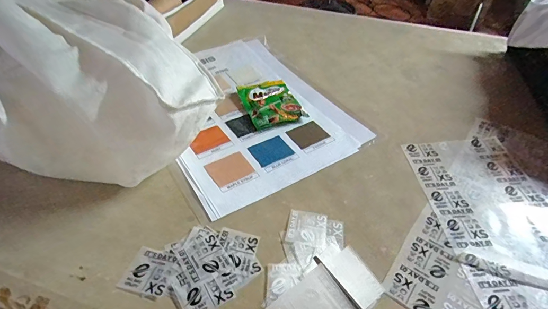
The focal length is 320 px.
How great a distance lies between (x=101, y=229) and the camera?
328 millimetres

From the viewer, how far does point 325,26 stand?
70.0 centimetres

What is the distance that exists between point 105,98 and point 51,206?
151 millimetres

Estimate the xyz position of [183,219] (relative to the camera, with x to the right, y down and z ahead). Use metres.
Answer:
(-0.096, 0.069, 0.341)

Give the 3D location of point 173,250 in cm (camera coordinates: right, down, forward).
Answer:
(-9.9, 9.3, 31.1)

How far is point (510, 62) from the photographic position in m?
0.595

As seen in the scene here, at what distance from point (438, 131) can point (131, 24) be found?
0.419 m

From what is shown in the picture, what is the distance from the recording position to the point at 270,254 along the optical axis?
12.40 inches

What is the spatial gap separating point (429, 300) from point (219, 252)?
7.78 inches

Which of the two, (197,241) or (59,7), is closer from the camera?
(197,241)

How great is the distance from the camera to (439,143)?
1.434ft

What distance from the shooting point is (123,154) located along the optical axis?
1.010 ft

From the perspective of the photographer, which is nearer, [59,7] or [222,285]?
[222,285]

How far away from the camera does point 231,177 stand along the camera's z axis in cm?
38.5

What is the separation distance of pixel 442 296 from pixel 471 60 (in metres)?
0.496

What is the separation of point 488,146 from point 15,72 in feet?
1.822

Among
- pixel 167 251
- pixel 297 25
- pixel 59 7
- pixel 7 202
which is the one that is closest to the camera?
pixel 167 251

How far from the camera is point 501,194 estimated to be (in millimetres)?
375

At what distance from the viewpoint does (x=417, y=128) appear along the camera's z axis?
46.3cm

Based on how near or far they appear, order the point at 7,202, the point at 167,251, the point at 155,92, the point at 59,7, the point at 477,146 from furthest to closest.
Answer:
the point at 477,146 → the point at 59,7 → the point at 7,202 → the point at 167,251 → the point at 155,92

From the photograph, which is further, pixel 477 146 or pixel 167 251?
pixel 477 146

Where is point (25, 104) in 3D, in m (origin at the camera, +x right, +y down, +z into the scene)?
(-0.235, -0.047, 0.302)

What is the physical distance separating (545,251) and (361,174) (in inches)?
7.70
